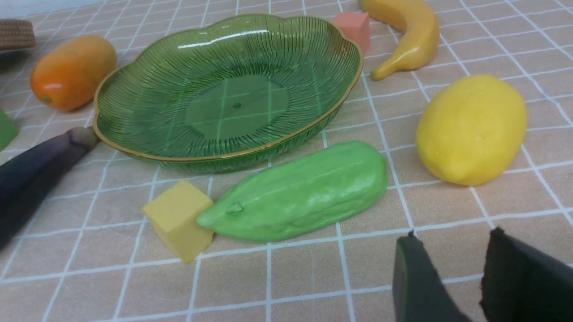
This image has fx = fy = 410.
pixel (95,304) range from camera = 26 cm
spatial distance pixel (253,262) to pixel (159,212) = 7 cm
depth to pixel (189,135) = 38 cm
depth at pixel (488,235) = 25 cm
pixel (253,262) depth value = 27 cm
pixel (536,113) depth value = 33 cm
